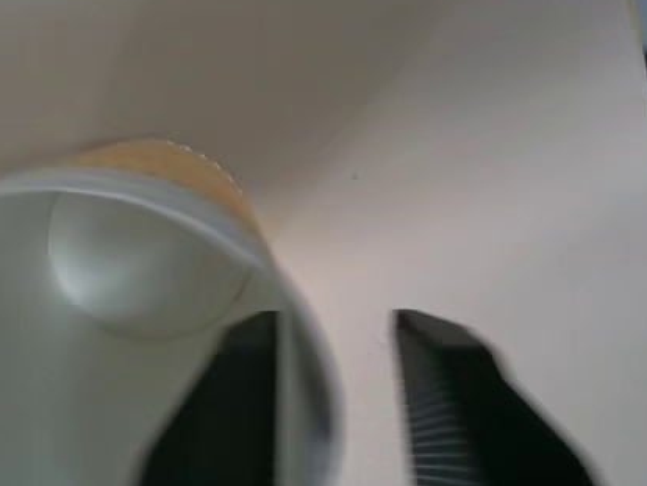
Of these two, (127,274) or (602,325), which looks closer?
(127,274)

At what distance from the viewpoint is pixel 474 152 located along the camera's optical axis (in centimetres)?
17.9

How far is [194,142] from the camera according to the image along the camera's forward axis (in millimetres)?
173

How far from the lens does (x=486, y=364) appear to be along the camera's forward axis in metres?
0.080

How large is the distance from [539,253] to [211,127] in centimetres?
10.3

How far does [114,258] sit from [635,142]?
0.148 metres

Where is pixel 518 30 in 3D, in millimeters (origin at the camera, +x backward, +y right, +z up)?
(-171, 51, 56)

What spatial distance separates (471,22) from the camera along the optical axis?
0.169 m

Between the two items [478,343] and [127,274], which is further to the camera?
[127,274]

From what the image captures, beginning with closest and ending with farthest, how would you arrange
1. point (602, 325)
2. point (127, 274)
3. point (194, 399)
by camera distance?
1. point (194, 399)
2. point (127, 274)
3. point (602, 325)

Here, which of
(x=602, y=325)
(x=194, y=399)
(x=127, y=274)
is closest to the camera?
(x=194, y=399)

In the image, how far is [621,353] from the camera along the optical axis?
0.661 feet

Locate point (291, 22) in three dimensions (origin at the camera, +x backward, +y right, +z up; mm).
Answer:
(-164, -9, 57)

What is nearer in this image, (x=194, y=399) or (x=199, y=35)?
(x=194, y=399)

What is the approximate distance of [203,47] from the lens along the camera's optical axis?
0.163 metres

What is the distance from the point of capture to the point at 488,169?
0.593ft

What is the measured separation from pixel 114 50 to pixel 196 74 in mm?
22

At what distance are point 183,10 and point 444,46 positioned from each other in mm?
69

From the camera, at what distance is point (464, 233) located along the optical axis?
18.6 cm

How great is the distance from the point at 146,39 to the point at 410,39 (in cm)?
6.9

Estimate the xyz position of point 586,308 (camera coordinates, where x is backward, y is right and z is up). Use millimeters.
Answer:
(-196, 80, -21)

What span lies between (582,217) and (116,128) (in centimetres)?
13.6

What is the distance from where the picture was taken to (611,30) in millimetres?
176
